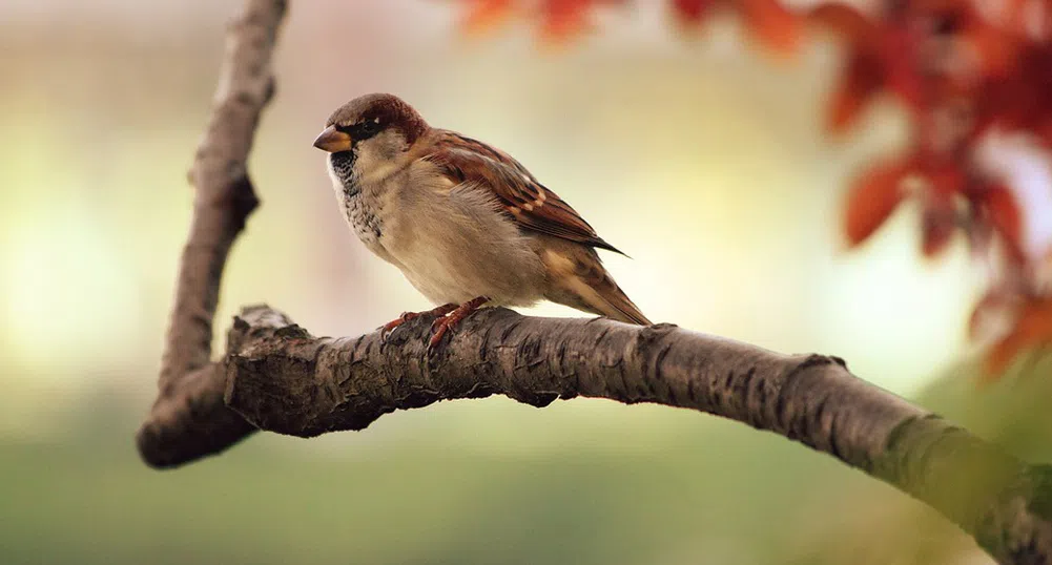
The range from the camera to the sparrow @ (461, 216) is 58.6cm.
